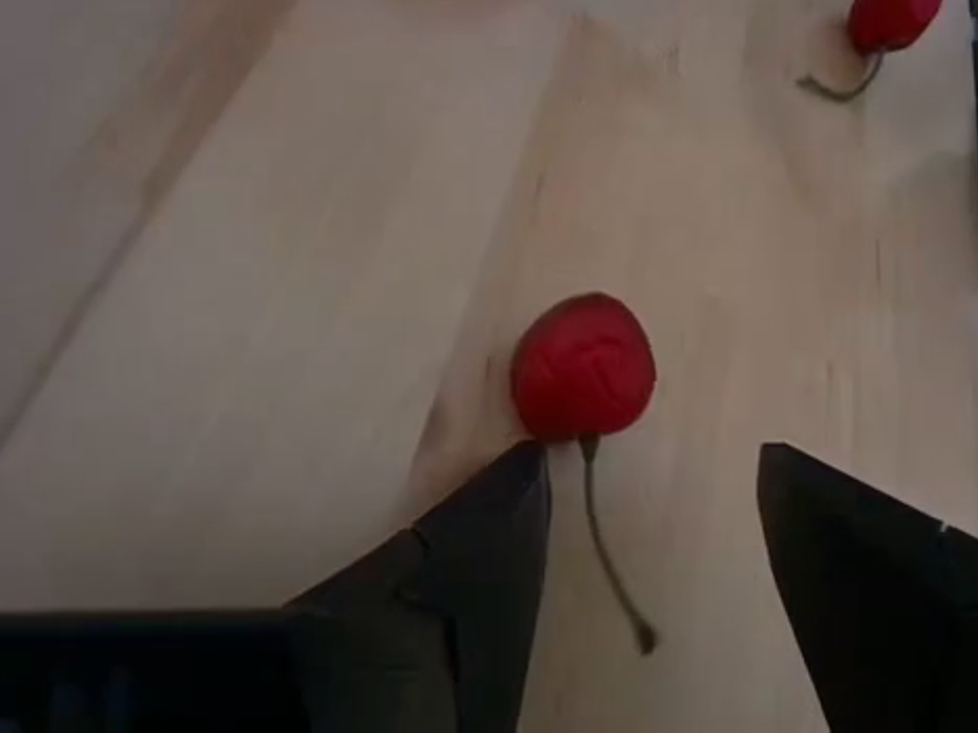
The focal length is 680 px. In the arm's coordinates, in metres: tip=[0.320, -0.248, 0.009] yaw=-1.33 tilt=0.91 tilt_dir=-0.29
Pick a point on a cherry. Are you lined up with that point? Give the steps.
Cherry: pixel (585, 367)
Going straight down, the gripper lands at: (608, 494)
Error right in the image ≈ -0.015 m
Error up in the image ≈ 0.016 m
Image right, in the arm's axes = (cos(yaw), sin(yaw)) = (cos(-1.33), sin(-1.33)) = (0.238, -0.971)
Image up, in the arm's axes = (-sin(yaw), cos(yaw)) = (0.971, 0.238)
Move = error right * image right + error up * image up = -0.015 * (0.238, -0.971) + 0.016 * (0.971, 0.238) = (0.012, 0.018) m
Target = tip + move = (0.320, -0.248) + (0.012, 0.018) = (0.332, -0.230) m
Length of the move = sqrt(0.012^2 + 0.018^2) = 0.022 m
Lined up (within 0.02 m)? 0.022 >= 0.02, so no
